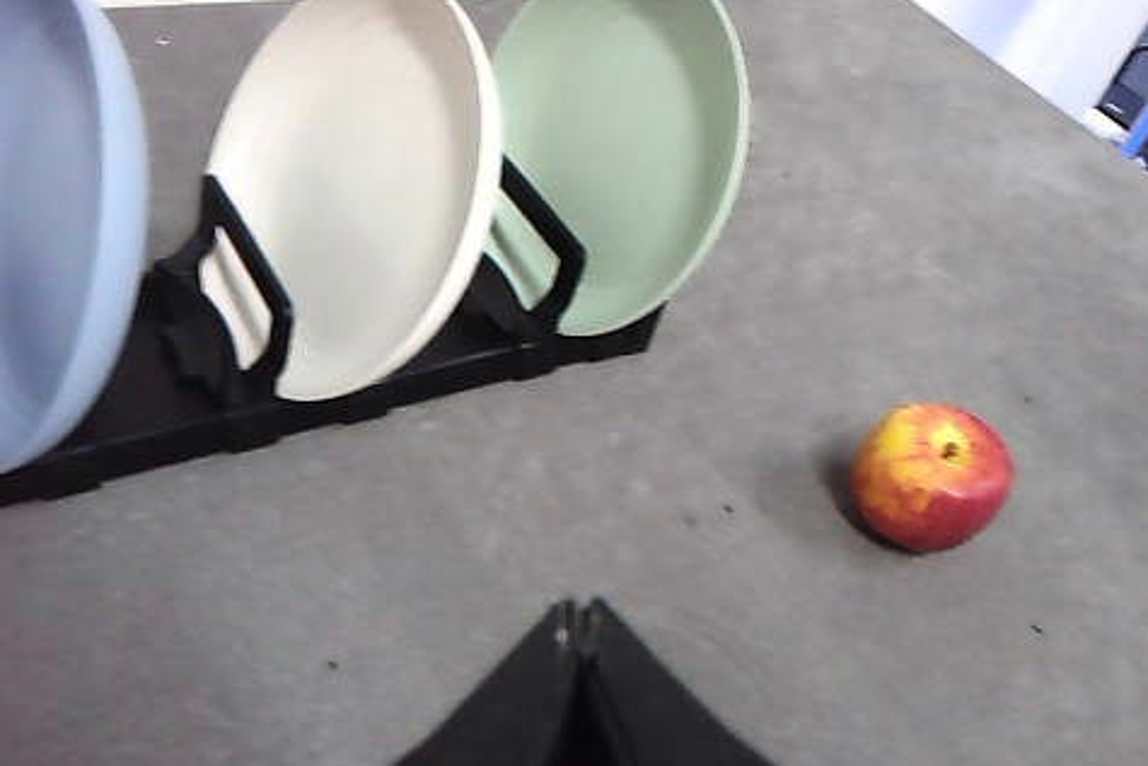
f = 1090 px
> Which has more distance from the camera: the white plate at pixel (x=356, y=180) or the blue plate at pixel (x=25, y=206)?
the white plate
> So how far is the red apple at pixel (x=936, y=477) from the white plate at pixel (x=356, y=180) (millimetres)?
316 millimetres
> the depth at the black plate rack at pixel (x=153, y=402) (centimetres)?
51.4 centimetres
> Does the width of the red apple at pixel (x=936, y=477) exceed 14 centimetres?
no
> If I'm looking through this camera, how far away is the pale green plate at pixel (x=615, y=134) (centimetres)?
59.7 centimetres
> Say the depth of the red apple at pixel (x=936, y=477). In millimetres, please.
526 millimetres
